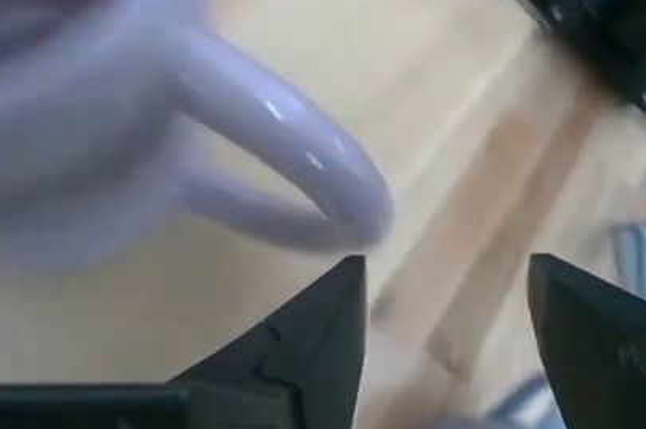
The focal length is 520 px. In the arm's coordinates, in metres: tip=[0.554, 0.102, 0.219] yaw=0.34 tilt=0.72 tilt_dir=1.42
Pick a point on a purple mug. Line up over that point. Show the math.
Purple mug: pixel (13, 53)
Spot straight below the gripper: (340, 292)
Error right in the picture: about -0.108 m
Error up in the picture: about 0.069 m
Picture right, in the arm's axes = (cos(yaw), sin(yaw)) = (cos(0.34), sin(0.34)) = (0.943, 0.333)
Picture up, in the arm's axes = (-sin(yaw), cos(yaw)) = (-0.333, 0.943)
Move = error right * picture right + error up * picture up = -0.108 * (0.943, 0.333) + 0.069 * (-0.333, 0.943) = (-0.125, 0.029) m
Goal = tip + move = (0.554, 0.102) + (-0.125, 0.029) = (0.429, 0.131) m
Distance to move = sqrt((-0.125)^2 + 0.029^2) = 0.128 m
Lined up to begin with (within 0.02 m)? 0.128 >= 0.02, so no
